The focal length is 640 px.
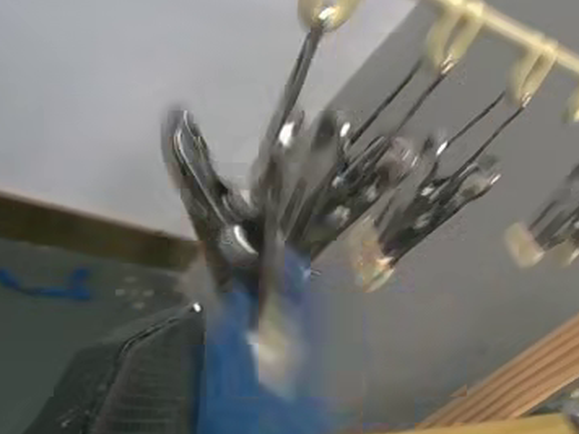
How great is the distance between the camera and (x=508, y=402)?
700mm

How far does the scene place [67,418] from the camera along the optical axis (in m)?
0.070

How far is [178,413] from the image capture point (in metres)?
0.089

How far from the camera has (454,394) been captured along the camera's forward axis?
0.776m

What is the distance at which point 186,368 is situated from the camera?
0.097 metres

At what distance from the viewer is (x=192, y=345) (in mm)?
100

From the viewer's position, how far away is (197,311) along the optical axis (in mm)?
106
